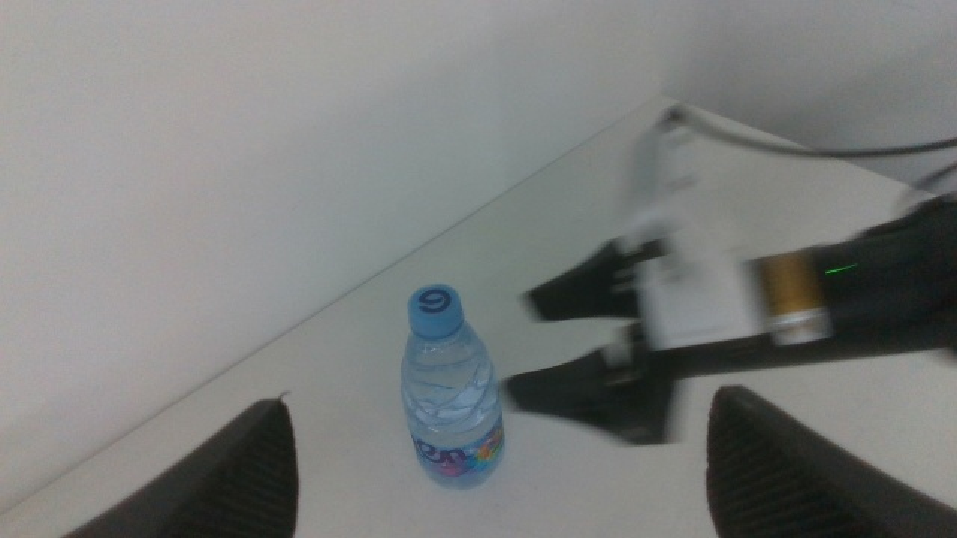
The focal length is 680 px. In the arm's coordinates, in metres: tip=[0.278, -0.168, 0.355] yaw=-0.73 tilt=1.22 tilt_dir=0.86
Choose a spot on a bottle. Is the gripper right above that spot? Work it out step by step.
Bottle: at (449, 396)
Spot straight below the gripper: below the image
Offset right in the image: about -0.035 m
Offset up in the image: about 0.189 m
Image right, in the arm's axes = (cos(yaw), sin(yaw)) = (cos(-0.73), sin(-0.73)) = (0.745, -0.667)
Image up, in the arm's axes = (-sin(yaw), cos(yaw)) = (0.667, 0.745)
Move = offset right * image right + offset up * image up = -0.035 * (0.745, -0.667) + 0.189 * (0.667, 0.745) = (0.100, 0.164) m
Goal = tip + move = (0.278, -0.168) + (0.100, 0.164) = (0.378, -0.004) m
Distance to move = sqrt(0.100^2 + 0.164^2) = 0.192 m
Lined up (within 0.02 m)? 0.192 >= 0.02, so no
